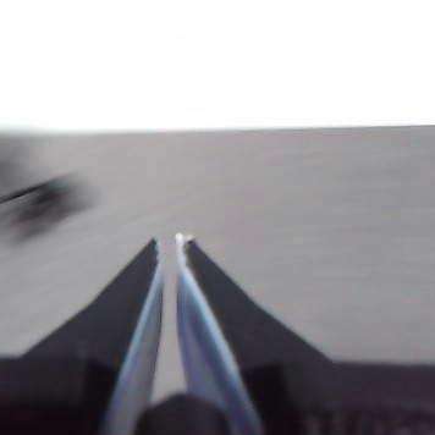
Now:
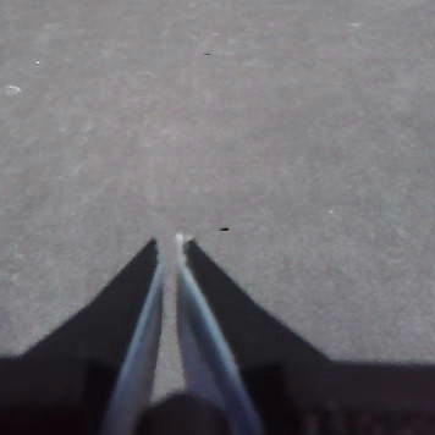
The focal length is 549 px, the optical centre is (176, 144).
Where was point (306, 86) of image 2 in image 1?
[404, 310]
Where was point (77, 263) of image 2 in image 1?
out of view
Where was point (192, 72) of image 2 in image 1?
[293, 289]
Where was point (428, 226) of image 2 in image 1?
out of view
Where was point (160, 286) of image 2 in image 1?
on the gripper
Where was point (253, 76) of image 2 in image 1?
[352, 295]
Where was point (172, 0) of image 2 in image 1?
[264, 180]
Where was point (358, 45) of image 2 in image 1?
out of view
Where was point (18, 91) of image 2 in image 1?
hidden
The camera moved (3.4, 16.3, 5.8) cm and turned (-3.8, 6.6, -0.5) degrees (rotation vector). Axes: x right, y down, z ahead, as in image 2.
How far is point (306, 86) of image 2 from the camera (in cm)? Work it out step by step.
In image 1: (404, 310)
Lens distortion: small
Corrected for the turn = (404, 310) rotated by (3.8, -6.6, 0.5) degrees = (329, 267)
Parallax in y = 267 - 86 = 181 px
Pixels from centre = 267 - 144 = 123 px
Depth = (focal length × move down - pixels from centre × move ahead) / parallax = (549 × 16.3 - 123 × 5.8) / 181 = (8948.7 - 713.4) / 181 = 8235.3 / 181 = 45.5 cm
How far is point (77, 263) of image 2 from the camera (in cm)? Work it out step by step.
In image 1: out of view, so can't triangulate
Estimated depth ≈ 28.5 cm
